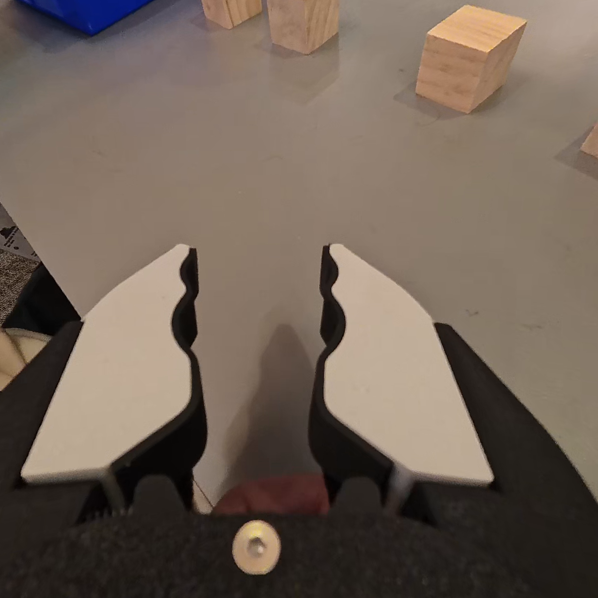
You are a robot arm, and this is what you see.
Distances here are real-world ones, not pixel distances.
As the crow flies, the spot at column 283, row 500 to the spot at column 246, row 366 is 55mm.
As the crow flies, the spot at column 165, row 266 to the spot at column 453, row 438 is 82mm.
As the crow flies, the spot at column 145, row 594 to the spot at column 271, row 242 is 176mm.
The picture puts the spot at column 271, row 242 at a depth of 209mm.
